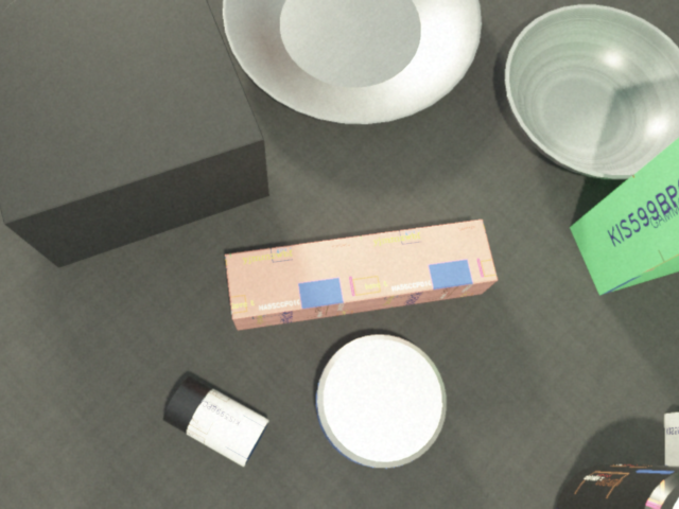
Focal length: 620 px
* **range to the bowl at pixel (599, 90):** 20.7 inches
* **range to the surface at (321, 264):** 16.7 inches
* **range to the can at pixel (381, 402):** 15.9 inches
